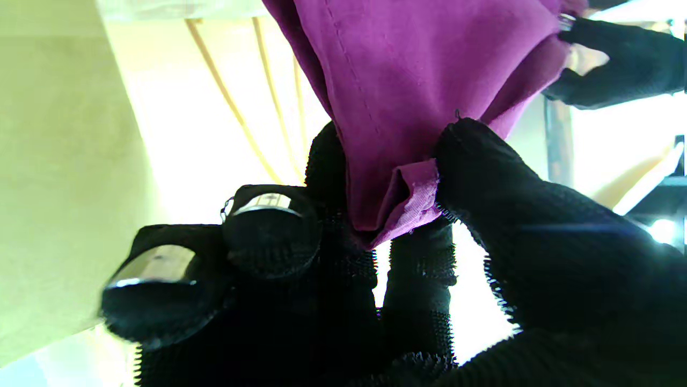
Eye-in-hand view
From this vantage point, how far off is the point at (629, 46)? 25.7 centimeters.
What distance is the point at (168, 133) from the camera at? 42.4 centimeters.
How far away does the point at (227, 77) sit from the point where this was shot? 46.0 centimeters.
